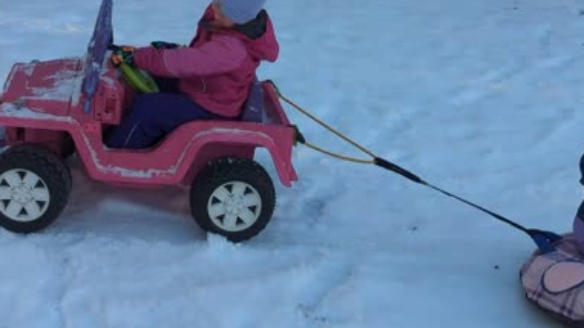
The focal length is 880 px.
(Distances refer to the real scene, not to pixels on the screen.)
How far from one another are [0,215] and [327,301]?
4.38 feet

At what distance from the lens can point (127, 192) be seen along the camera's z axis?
391 cm

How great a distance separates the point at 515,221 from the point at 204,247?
1.47m

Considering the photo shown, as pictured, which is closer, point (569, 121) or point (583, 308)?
point (583, 308)

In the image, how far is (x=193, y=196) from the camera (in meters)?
3.53

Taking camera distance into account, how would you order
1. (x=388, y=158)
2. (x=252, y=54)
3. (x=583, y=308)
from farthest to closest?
(x=388, y=158) → (x=252, y=54) → (x=583, y=308)

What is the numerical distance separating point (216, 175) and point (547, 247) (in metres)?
1.32

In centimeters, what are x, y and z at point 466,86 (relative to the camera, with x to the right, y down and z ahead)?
(111, -49, 568)

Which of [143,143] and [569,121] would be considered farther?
[569,121]

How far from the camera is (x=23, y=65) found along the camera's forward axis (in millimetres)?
3885

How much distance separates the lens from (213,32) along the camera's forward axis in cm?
367

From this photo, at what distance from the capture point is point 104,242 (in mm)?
3495

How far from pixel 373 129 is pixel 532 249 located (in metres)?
1.33

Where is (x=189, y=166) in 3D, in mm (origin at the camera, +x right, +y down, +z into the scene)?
(-420, 9, 3577)

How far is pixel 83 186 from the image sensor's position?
12.8ft

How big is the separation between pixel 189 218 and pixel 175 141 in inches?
16.1

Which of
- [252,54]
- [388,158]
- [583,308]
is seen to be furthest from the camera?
[388,158]

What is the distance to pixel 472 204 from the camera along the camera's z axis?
3866mm

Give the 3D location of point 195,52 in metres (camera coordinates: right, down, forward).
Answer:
(-0.39, -0.45, 3.56)

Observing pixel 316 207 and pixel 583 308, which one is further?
pixel 316 207

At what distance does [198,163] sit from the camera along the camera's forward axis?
12.2 feet

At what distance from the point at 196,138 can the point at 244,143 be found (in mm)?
202

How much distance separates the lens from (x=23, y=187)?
3.43m
